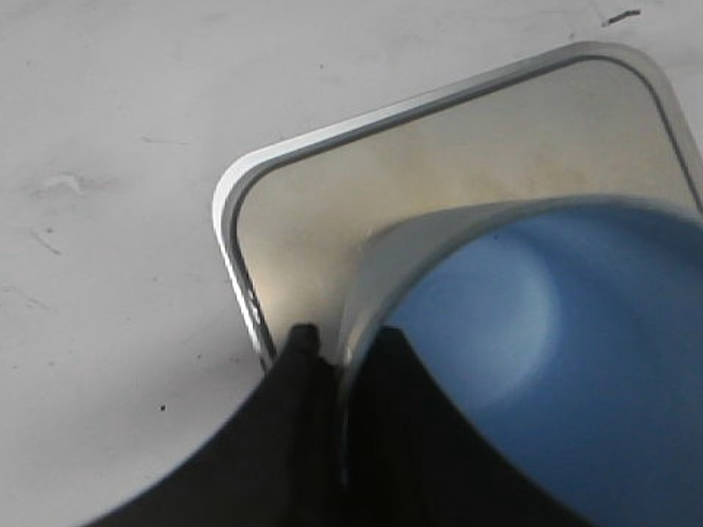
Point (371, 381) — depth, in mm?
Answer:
approximately 104 mm
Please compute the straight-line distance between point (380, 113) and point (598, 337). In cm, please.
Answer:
approximately 9.0 cm
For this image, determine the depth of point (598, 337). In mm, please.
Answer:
approximately 180 mm
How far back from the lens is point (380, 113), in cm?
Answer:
approximately 21.6 cm
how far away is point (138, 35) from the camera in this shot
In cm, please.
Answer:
approximately 24.2 cm
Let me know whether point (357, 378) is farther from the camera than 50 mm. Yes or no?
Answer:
yes
